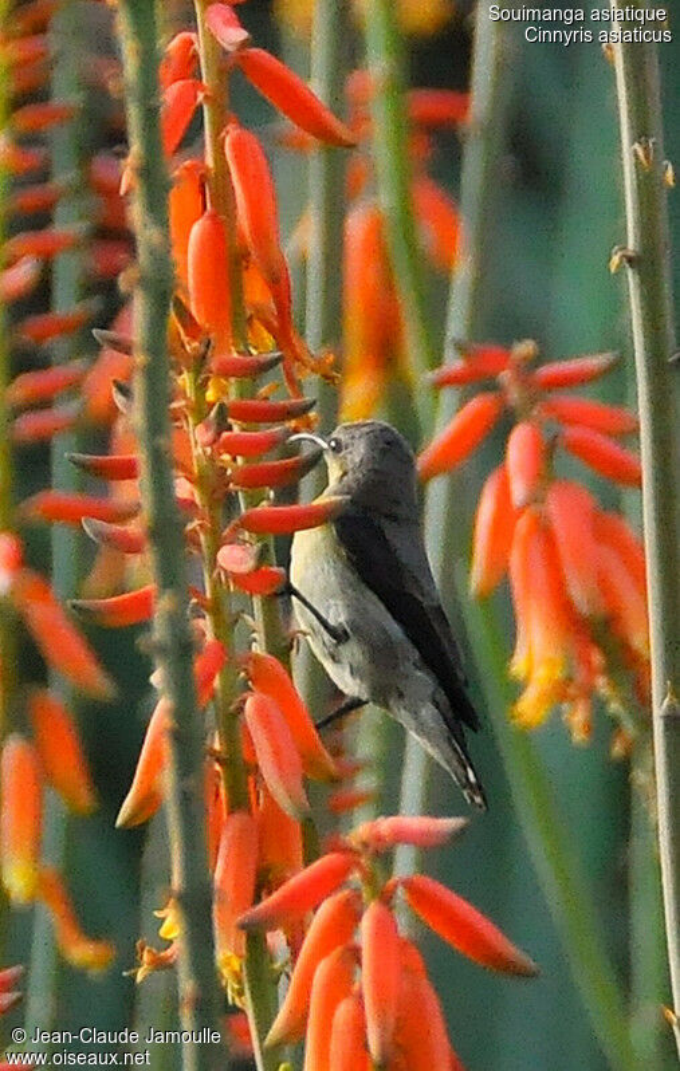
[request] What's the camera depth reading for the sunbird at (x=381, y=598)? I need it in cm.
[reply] Approx. 63.4 centimetres
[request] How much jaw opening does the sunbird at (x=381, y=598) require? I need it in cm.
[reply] Approx. 3.3 centimetres
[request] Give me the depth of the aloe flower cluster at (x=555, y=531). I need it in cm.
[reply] Approx. 54.2 centimetres
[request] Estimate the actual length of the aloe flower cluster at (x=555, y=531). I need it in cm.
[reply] Approx. 8.5 centimetres
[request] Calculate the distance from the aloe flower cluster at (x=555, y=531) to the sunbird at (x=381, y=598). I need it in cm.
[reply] Approx. 9.9 centimetres
